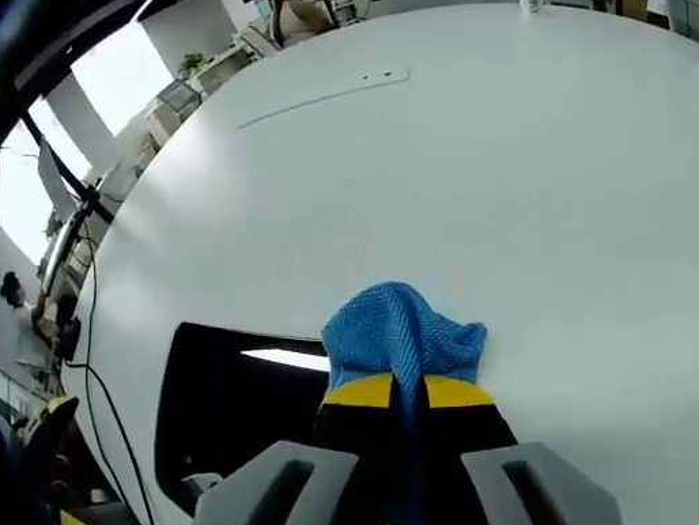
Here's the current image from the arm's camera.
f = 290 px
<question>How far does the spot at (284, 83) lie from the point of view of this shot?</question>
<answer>49.1cm</answer>
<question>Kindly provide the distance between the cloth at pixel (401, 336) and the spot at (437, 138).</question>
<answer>18.7cm</answer>
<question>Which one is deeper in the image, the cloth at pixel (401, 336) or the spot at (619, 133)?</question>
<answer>the spot at (619, 133)</answer>
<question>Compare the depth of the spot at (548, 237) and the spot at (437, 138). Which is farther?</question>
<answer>the spot at (437, 138)</answer>
